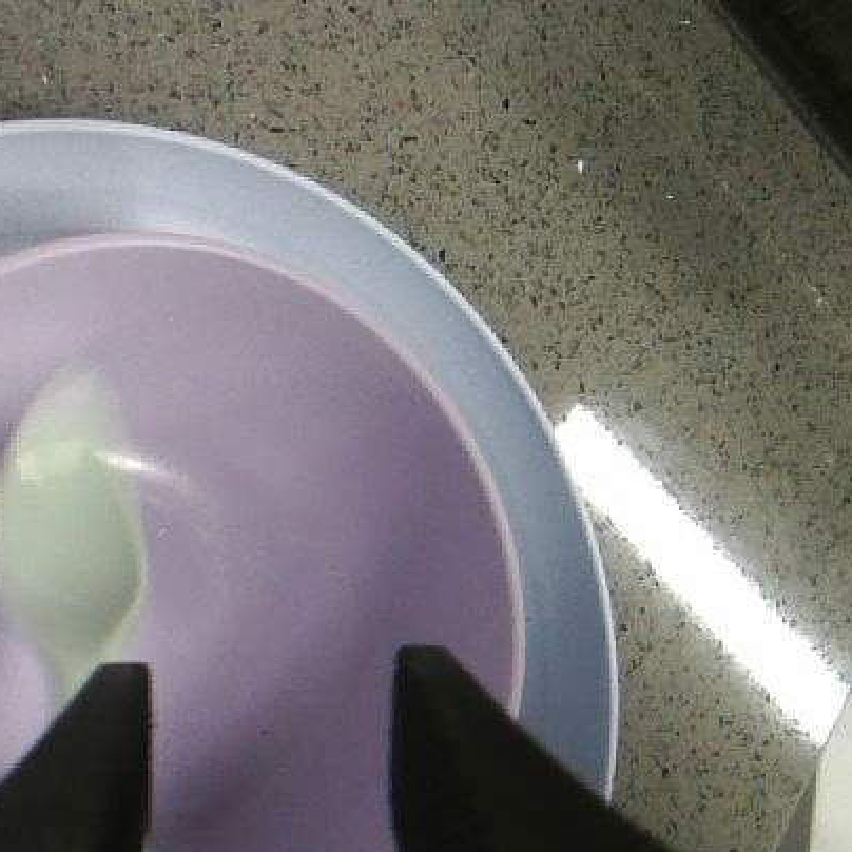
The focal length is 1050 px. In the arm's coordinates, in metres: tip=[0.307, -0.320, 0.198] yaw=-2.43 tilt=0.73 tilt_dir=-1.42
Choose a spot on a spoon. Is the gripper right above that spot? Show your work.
Spoon: at (64, 547)
Going straight down, the gripper lands at: (34, 704)
Offset right in the picture ≈ 0.004 m
Offset up in the picture ≈ 0.032 m
Picture right, in the arm's axes = (cos(yaw), sin(yaw)) = (cos(-2.43), sin(-2.43)) = (-0.757, -0.653)
Picture up, in the arm's axes = (-sin(yaw), cos(yaw)) = (0.653, -0.757)
Move = offset right × picture right + offset up × picture up = 0.004 × (-0.757, -0.653) + 0.032 × (0.653, -0.757) = (0.018, -0.027) m
New position = tip + move = (0.307, -0.320) + (0.018, -0.027) = (0.325, -0.347) m
Length of the move = √(0.018² + (-0.027)²) = 0.032 m
Lined up (within 0.02 m)? 0.032 ≥ 0.02, so no
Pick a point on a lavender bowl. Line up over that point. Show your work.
Lavender bowl: at (325, 526)
Going straight down, the gripper lands at: (34, 704)
Offset right in the picture ≈ 0.057 m
Offset up in the picture ≈ 0.038 m
Picture right, in the arm's axes = (cos(yaw), sin(yaw)) = (cos(-2.43), sin(-2.43)) = (-0.757, -0.653)
Picture up, in the arm's axes = (-sin(yaw), cos(yaw)) = (0.653, -0.757)
Move = offset right × picture right + offset up × picture up = 0.057 × (-0.757, -0.653) + 0.038 × (0.653, -0.757) = (-0.018, -0.066) m
New position = tip + move = (0.307, -0.320) + (-0.018, -0.066) = (0.289, -0.386) m
Length of the move = √((-0.018)² + (-0.066)²) = 0.068 m
Lined up to begin with (within 0.02 m)? 0.068 ≥ 0.02, so no
